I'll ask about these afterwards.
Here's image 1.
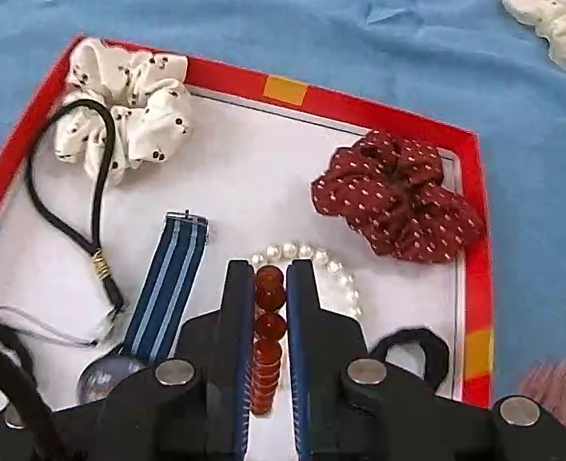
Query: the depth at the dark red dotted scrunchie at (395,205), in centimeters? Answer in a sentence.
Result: The dark red dotted scrunchie at (395,205) is at a depth of 24 cm.
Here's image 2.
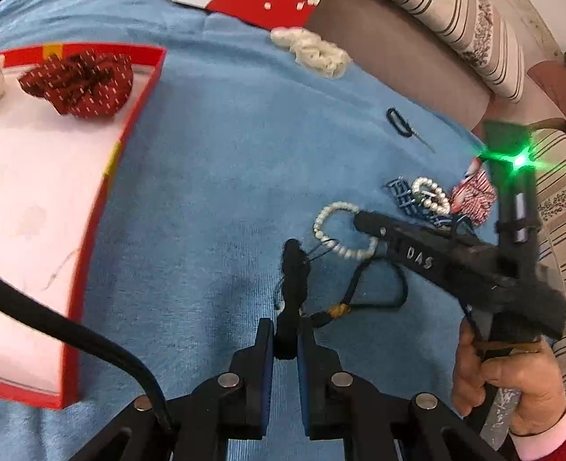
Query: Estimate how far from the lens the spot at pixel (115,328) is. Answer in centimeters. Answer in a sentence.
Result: In this image, the depth of the spot at pixel (115,328) is roughly 11 cm.
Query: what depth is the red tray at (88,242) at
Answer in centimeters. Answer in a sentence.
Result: The red tray at (88,242) is at a depth of 11 cm.
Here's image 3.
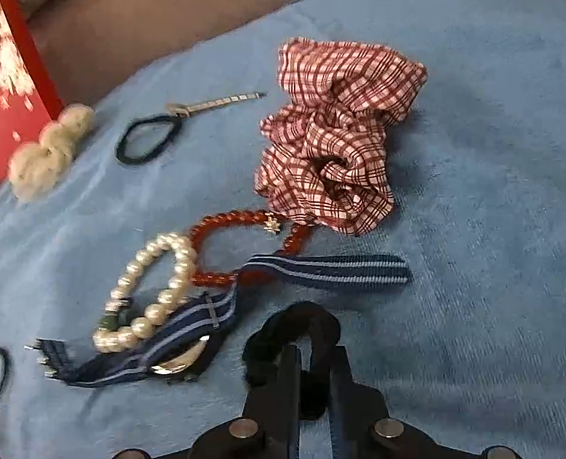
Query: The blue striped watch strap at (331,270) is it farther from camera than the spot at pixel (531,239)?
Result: Yes
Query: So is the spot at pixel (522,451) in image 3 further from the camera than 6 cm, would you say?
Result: Yes
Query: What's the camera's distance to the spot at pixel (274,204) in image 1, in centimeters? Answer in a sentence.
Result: Relative to the camera, the spot at pixel (274,204) in image 1 sits at a depth of 27 cm.
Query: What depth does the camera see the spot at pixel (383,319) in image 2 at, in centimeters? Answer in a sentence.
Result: Relative to the camera, the spot at pixel (383,319) in image 2 sits at a depth of 19 cm.
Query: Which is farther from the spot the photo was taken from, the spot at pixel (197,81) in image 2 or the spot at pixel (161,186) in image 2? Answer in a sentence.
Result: Comparing the spot at pixel (161,186) in image 2 and the spot at pixel (197,81) in image 2, the more distant object is the spot at pixel (197,81) in image 2.
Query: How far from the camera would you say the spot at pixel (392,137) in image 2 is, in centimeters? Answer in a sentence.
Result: The spot at pixel (392,137) in image 2 appears at a camera distance of 34 cm.
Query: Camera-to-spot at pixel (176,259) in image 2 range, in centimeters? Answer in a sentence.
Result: The distance from the camera to the spot at pixel (176,259) in image 2 is 15 cm.
